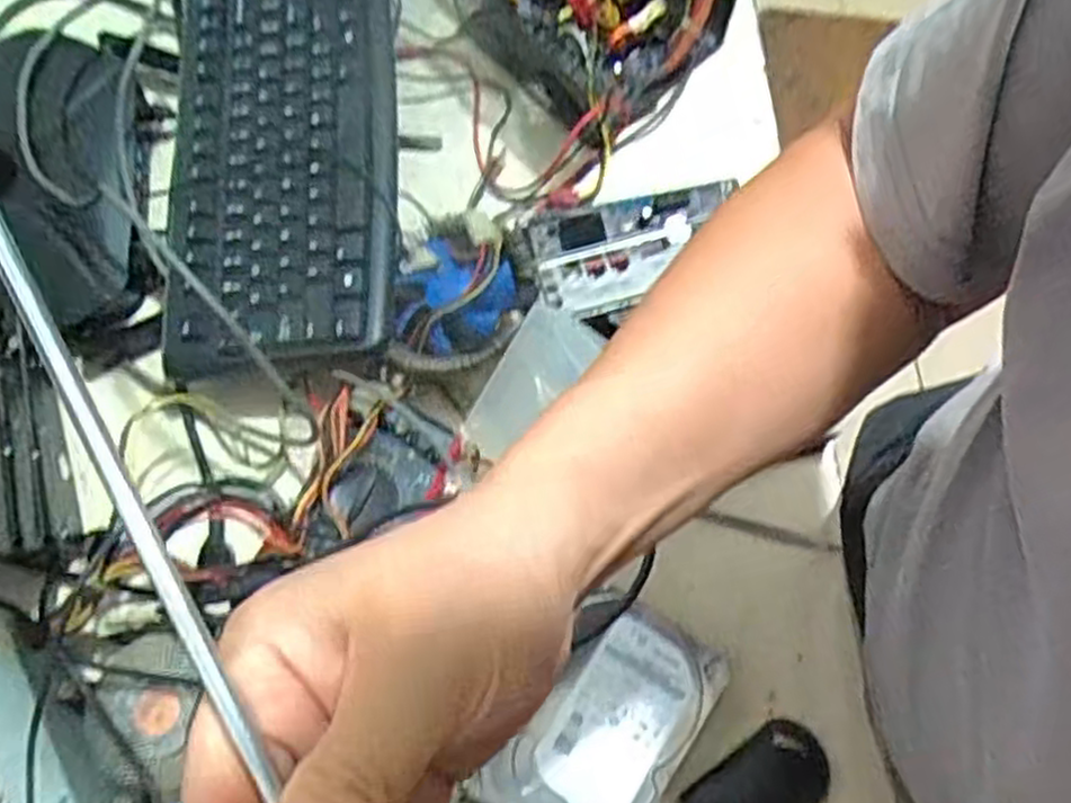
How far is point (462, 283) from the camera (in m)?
0.527
